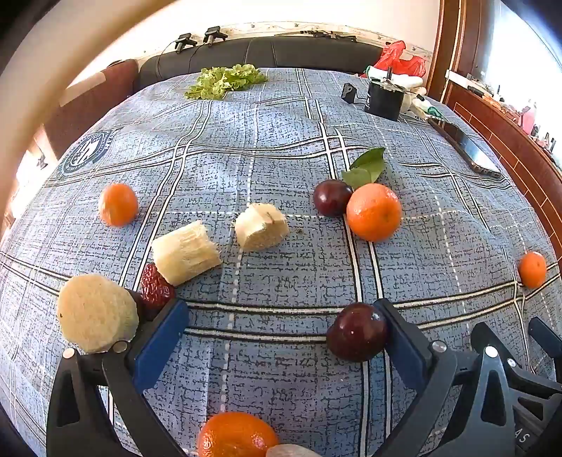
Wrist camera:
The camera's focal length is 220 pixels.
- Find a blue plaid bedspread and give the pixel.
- x=274, y=147
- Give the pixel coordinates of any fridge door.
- This photo doesn't show any fridge door.
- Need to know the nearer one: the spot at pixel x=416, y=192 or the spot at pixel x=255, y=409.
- That would be the spot at pixel x=255, y=409.
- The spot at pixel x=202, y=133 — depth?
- 8.7 inches or so.
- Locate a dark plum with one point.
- x=357, y=332
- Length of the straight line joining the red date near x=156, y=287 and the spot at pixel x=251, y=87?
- Straight line: 15.4 inches.
